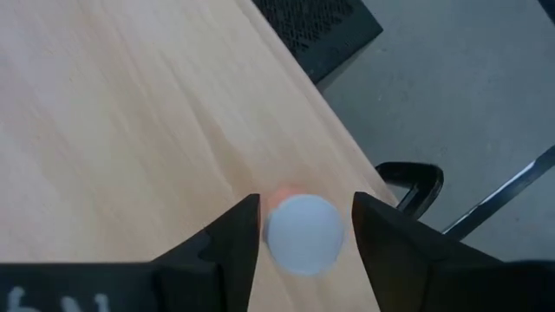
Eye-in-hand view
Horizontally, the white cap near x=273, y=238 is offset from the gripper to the left.
